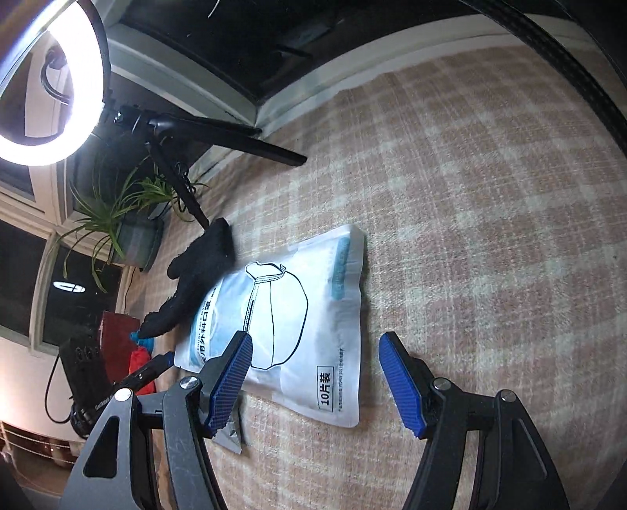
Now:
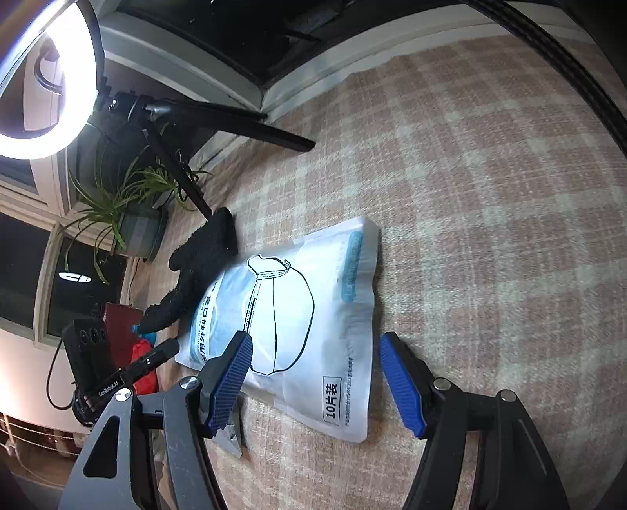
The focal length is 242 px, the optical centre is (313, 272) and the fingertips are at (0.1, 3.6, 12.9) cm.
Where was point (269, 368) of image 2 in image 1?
[268, 363]
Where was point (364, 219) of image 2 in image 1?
[351, 227]
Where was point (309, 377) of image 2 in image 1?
[304, 367]
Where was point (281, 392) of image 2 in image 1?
[278, 385]
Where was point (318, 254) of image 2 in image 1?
[310, 258]
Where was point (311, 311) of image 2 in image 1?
[305, 309]
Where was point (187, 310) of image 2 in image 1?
[187, 315]
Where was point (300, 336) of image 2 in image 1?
[296, 331]
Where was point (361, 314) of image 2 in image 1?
[350, 309]
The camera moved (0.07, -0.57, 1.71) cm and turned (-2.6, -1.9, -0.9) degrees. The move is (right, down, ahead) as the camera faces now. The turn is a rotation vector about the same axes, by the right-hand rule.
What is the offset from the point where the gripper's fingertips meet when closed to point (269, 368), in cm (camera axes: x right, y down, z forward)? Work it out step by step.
In image 1: (268, 363)
Lens distortion: too large to triangulate
Depth by eye: about 13.9 cm
Right of the camera: about -2.7 cm
Down from the camera: about 6.0 cm
From the fingertips = (right, down, depth) - fingertips = (-2.7, 6.0, 13.9) - (0.1, 3.6, 12.9) = (-2.8, 2.4, 1.0) cm
Would the fingertips close on that exact spot? no
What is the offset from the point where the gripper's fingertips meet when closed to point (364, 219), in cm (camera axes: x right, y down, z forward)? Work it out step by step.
In image 1: (351, 227)
Lens distortion: small
With the camera's turn undone = (351, 227) rotated by (2.6, 1.9, 0.9) degrees = (360, 216)
Disparity in x = 360 - 364 = -4 px, too small to triangulate
Depth by eye: about 13.9 cm
Right of the camera = (x - centre x) * depth / focal length = (364 - 313) * 13.9 / 242 = 2.9 cm
Down from the camera = (y - centre y) * depth / focal length = (219 - 272) * 13.9 / 242 = -3.0 cm
From the fingertips = (right, down, depth) - fingertips = (2.9, -3.0, 13.9) - (0.1, 3.6, 12.9) = (2.8, -6.6, 1.0) cm
Would the fingertips close on that exact spot? no
